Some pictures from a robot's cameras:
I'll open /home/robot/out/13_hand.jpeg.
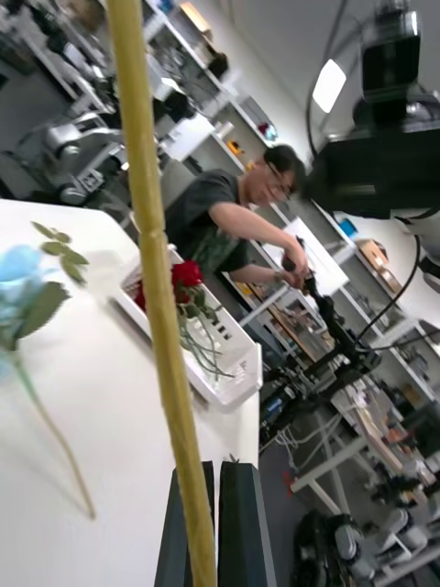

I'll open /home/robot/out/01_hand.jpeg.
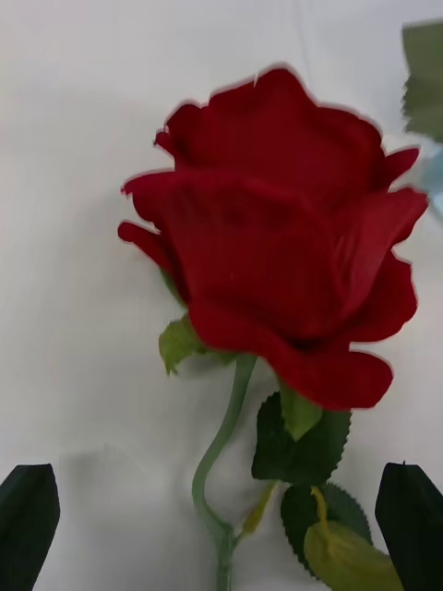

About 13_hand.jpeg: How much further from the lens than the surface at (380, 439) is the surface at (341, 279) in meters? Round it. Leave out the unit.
0.5
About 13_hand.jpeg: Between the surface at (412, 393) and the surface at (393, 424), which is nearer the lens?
surface at (393, 424)
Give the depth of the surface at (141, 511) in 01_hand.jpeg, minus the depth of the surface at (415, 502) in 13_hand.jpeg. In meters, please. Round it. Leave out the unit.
-1.9
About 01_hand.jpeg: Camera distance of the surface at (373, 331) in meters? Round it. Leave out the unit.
0.1
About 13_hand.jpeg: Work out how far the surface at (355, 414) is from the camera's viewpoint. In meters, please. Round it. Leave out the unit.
2.9
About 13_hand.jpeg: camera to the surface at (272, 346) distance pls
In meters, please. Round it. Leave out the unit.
4.9
